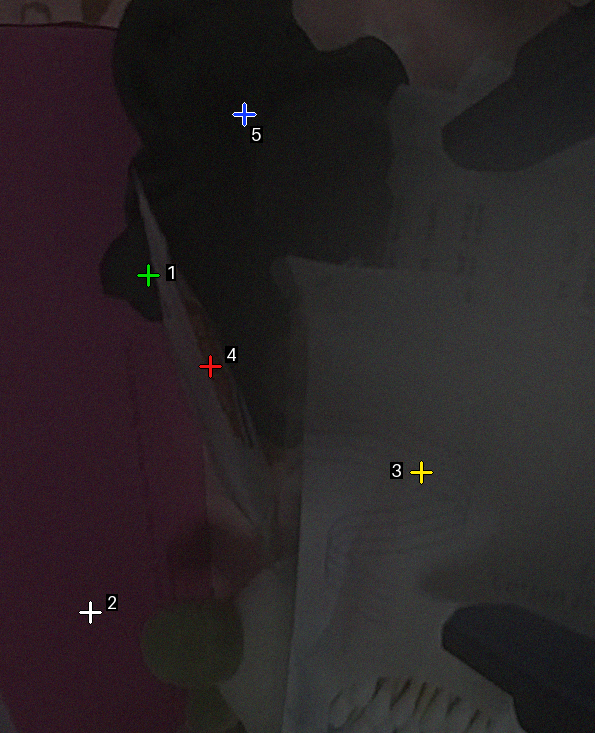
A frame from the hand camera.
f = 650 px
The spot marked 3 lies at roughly 12.6 centimetres from the camera.
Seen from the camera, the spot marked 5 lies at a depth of 12.1 centimetres.
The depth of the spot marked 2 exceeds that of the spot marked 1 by 3.6 centimetres.
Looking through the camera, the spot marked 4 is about 12.3 centimetres away.
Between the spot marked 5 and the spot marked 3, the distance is 7.9 centimetres.
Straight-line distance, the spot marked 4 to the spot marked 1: 5.3 centimetres.
